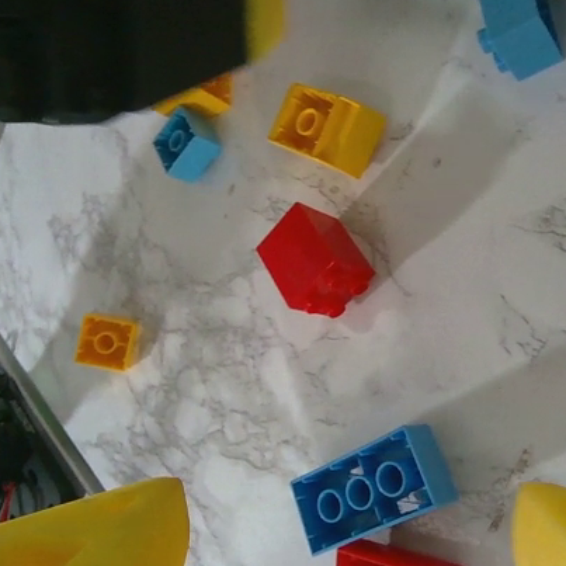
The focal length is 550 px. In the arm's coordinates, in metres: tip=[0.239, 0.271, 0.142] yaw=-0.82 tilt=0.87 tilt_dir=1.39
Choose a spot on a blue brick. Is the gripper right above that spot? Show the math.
Blue brick: pixel (186, 143)
Going straight down, the gripper lands at: (563, 464)
Offset right in the picture ≈ -0.194 m
Offset up in the picture ≈ 0.174 m
Picture right, in the arm's axes = (cos(yaw), sin(yaw)) = (cos(-0.82), sin(-0.82)) = (0.682, -0.731)
Picture up, in the arm's axes = (-sin(yaw), cos(yaw)) = (0.731, 0.682)
Move = offset right · picture right + offset up · picture up = -0.194 · (0.682, -0.731) + 0.174 · (0.731, 0.682) = (-0.005, 0.260) m
Goal = tip + move = (0.239, 0.271) + (-0.005, 0.260) = (0.234, 0.531) m
Distance to move = √((-0.005)² + 0.260²) = 0.260 m
Lined up (within 0.02 m)? 0.260 ≥ 0.02, so no
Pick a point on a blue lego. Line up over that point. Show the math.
Blue lego: pixel (395, 479)
Going straight down, the gripper lands at: (563, 464)
Offset right in the picture ≈ -0.061 m
Offset up in the picture ≈ -0.008 m
Picture right, in the arm's axes = (cos(yaw), sin(yaw)) = (cos(-0.82), sin(-0.82)) = (0.682, -0.731)
Picture up, in the arm's axes = (-sin(yaw), cos(yaw)) = (0.731, 0.682)
Move = offset right · picture right + offset up · picture up = -0.061 · (0.682, -0.731) + (-0.008) · (0.731, 0.682) = (-0.047, 0.039) m
Goal = tip + move = (0.239, 0.271) + (-0.047, 0.039) = (0.192, 0.310) m
Distance to move = √((-0.047)² + 0.039²) = 0.061 m
Lined up to begin with (within 0.02 m)? 0.061 ≥ 0.02, so no
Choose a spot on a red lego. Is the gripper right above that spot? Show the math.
Red lego: pixel (313, 261)
Going straight down, the gripper lands at: (563, 464)
Offset right in the picture ≈ -0.089 m
Offset up in the picture ≈ 0.082 m
Picture right, in the arm's axes = (cos(yaw), sin(yaw)) = (cos(-0.82), sin(-0.82)) = (0.682, -0.731)
Picture up, in the arm's axes = (-sin(yaw), cos(yaw)) = (0.731, 0.682)
Move = offset right · picture right + offset up · picture up = -0.089 · (0.682, -0.731) + 0.082 · (0.731, 0.682) = (-0.001, 0.121) m
Goal = tip + move = (0.239, 0.271) + (-0.001, 0.121) = (0.238, 0.392) m
Distance to move = √((-0.001)² + 0.121²) = 0.121 m
Lined up (within 0.02 m)? 0.121 ≥ 0.02, so no
